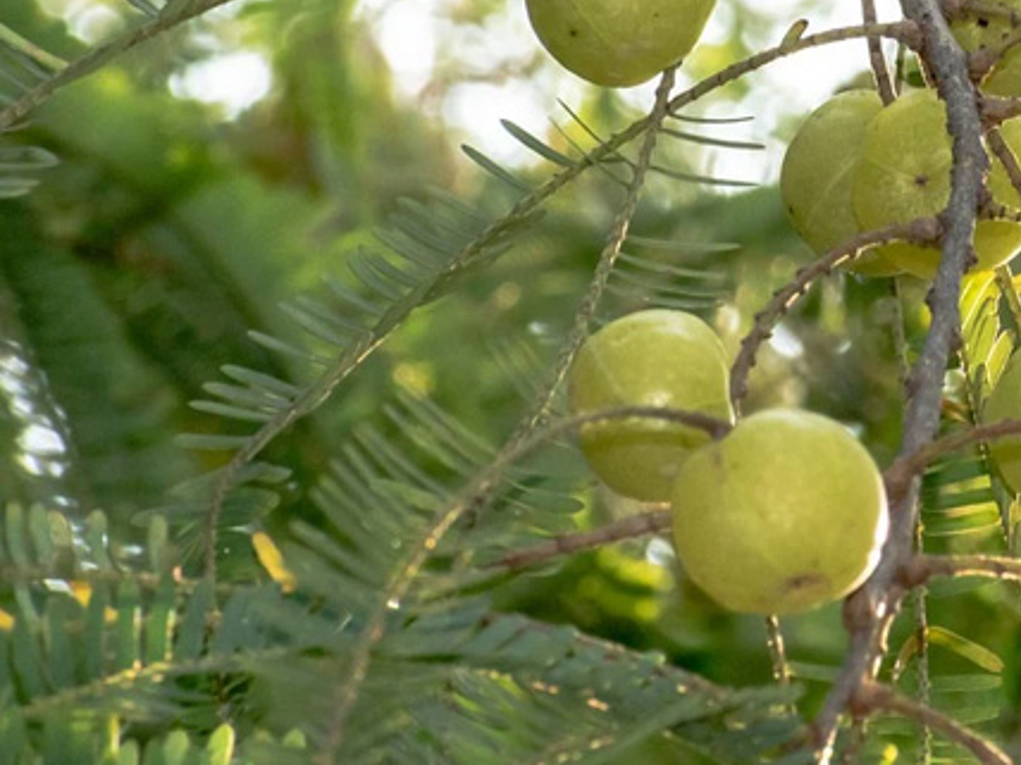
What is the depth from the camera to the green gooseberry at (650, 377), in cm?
99.5
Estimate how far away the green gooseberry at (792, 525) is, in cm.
93.8
